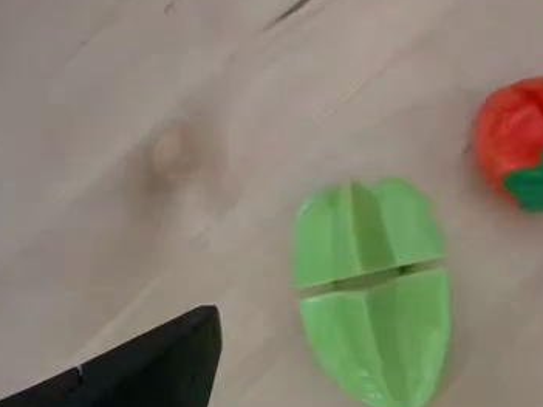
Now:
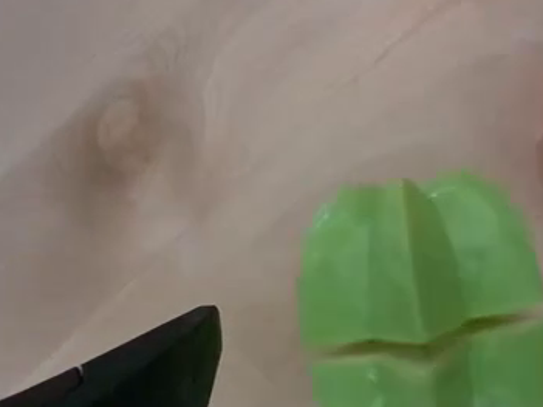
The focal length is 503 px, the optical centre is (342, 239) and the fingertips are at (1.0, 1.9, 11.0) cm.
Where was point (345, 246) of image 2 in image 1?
[318, 225]
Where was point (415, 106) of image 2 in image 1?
[370, 133]
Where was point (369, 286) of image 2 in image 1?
[332, 249]
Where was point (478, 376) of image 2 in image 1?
[401, 304]
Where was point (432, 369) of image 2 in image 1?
[367, 297]
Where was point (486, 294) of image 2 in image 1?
[405, 252]
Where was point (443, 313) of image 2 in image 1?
[375, 262]
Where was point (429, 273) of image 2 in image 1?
[367, 238]
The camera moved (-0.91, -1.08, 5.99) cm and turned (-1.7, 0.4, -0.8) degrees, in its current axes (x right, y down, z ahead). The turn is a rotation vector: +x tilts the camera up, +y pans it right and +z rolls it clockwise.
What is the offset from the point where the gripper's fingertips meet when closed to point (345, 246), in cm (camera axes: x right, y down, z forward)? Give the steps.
Match in image 1: (318, 225)
Lens distortion: small
Corrected for the turn = (318, 225) rotated by (1.7, -0.4, 0.8) degrees = (315, 210)
Shift in y = 210 - 246 = -36 px
Pixels from centre = 210 - 239 = -29 px
Depth = (focal length * move down - pixels from centre * move ahead) / shift = (503 * (-1.08) - (-29) * 5.99) / (-36) = (-543.24 - (-173.71)) / (-36) = -369.53 / (-36) = 10.3 cm
Right of the camera = (x - centre x) * depth / focal length = (345 - 342) * 10.3 / 503 = 0.1 cm
Down from the camera = (y - centre y) * depth / focal length = (246 - 239) * 10.3 / 503 = 0.1 cm
Offset = (right, down, depth) - fingertips = (0.1, 0.1, 10.3) - (1.0, 1.9, 11.0) = (-0.9, -1.8, -0.7) cm
Is that point where the fingertips would close? no
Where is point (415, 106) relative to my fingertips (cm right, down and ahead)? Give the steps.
Match in image 1: (370, 133)
Lens distortion: small
Corrected for the turn = (370, 133) rotated by (1.7, -0.4, 0.8) degrees = (368, 118)
Shift in x = 368 - 415 = -47 px
Pixels from centre = 368 - 342 = 26 px
Depth = (focal length * move right - pixels from centre * move ahead) / shift = (503 * (-0.91) - 26 * 5.99) / (-47) = (-457.73 - 155.74) / (-47) = -613.47 / (-47) = 13.1 cm
Right of the camera = (x - centre x) * depth / focal length = (415 - 342) * 13.1 / 503 = 1.9 cm
Down from the camera = (y - centre y) * depth / focal length = (106 - 239) * 13.1 / 503 = -3.5 cm
Offset = (right, down, depth) - fingertips = (1.9, -3.5, 13.1) - (1.0, 1.9, 11.0) = (0.9, -5.4, 2.1) cm
Is that point where the fingertips would close? no
